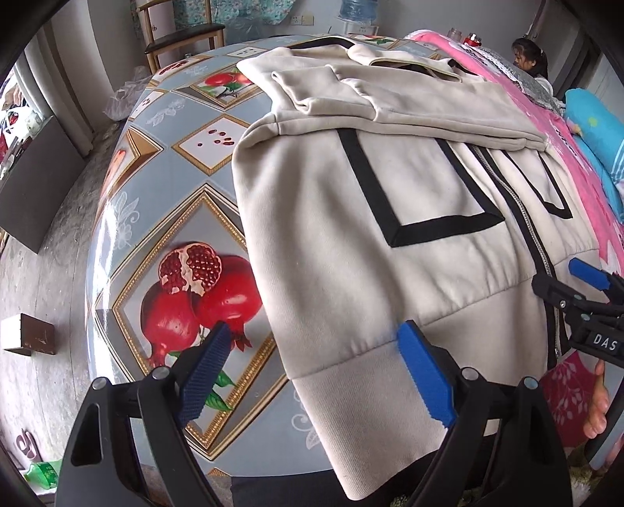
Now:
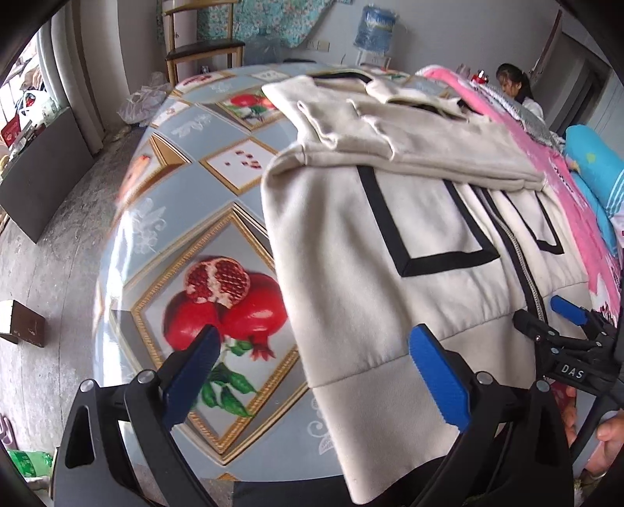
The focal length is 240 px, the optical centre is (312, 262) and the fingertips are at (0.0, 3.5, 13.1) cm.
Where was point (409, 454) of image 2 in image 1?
[407, 445]
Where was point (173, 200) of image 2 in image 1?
[147, 190]
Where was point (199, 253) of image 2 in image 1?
[172, 240]
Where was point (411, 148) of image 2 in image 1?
[397, 107]
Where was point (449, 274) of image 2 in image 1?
[447, 241]
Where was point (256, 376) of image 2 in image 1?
[233, 368]
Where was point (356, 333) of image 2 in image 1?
[337, 316]
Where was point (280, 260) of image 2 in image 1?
[250, 239]
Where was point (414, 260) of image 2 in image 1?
[405, 227]
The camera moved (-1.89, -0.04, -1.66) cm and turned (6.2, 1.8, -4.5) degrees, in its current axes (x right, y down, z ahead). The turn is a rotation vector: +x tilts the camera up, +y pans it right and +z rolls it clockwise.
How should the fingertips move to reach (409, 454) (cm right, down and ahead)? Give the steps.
Same point in image 1: (407, 445)
Lens distortion: too large to triangulate
Depth: about 10.3 cm
Right of the camera: about 6.0 cm
Down from the camera: about 11.8 cm
From the fingertips = (right, down, depth) - fingertips = (6.0, 11.8, 10.3) - (0.0, 3.5, 13.1) = (6.0, 8.3, -2.8) cm
If I closed now, would that point be between the fingertips? no
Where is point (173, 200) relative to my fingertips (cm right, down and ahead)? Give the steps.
Same point in image 1: (147, 190)
Lens distortion: too large to triangulate
Depth: about 17.8 cm
Right of the camera: about -12.0 cm
Down from the camera: about -5.4 cm
From the fingertips = (right, down, depth) - fingertips = (-12.0, -5.4, 17.8) - (0.0, 3.5, 13.1) = (-12.0, -8.9, 4.7) cm
If I closed now, would that point be between the fingertips? no
